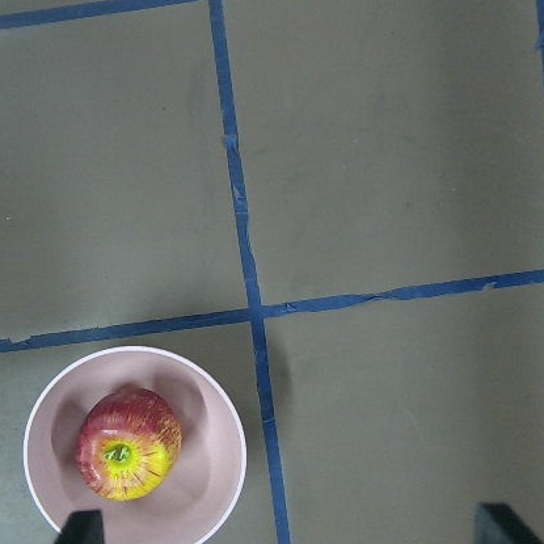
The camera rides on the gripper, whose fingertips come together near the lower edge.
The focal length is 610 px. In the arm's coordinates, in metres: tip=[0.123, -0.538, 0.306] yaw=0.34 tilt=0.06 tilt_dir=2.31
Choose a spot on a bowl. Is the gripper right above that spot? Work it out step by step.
Bowl: at (151, 530)
Spot straight below the gripper: (267, 363)
Offset right in the image ≈ -0.086 m
Offset up in the image ≈ -0.118 m
Image right, in the arm's axes = (cos(yaw), sin(yaw)) = (cos(0.34), sin(0.34)) = (0.943, 0.333)
Image up, in the arm's axes = (-sin(yaw), cos(yaw)) = (-0.333, 0.943)
Move = offset right * image right + offset up * image up = -0.086 * (0.943, 0.333) + (-0.118) * (-0.333, 0.943) = (-0.042, -0.140) m
Target = tip + move = (0.123, -0.538) + (-0.042, -0.140) = (0.081, -0.678) m
Distance to move = sqrt((-0.042)^2 + (-0.140)^2) = 0.146 m
Lined up (within 0.02 m)? 0.146 >= 0.02, so no
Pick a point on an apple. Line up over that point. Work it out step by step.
Apple: at (130, 433)
Spot straight below the gripper: (267, 363)
Offset right in the image ≈ -0.093 m
Offset up in the image ≈ -0.037 m
Image right, in the arm's axes = (cos(yaw), sin(yaw)) = (cos(0.34), sin(0.34)) = (0.943, 0.333)
Image up, in the arm's axes = (-sin(yaw), cos(yaw)) = (-0.333, 0.943)
Move = offset right * image right + offset up * image up = -0.093 * (0.943, 0.333) + (-0.037) * (-0.333, 0.943) = (-0.075, -0.066) m
Target = tip + move = (0.123, -0.538) + (-0.075, -0.066) = (0.048, -0.604) m
Distance to move = sqrt((-0.075)^2 + (-0.066)^2) = 0.100 m
Already lined up (within 0.02 m)? 0.100 >= 0.02, so no
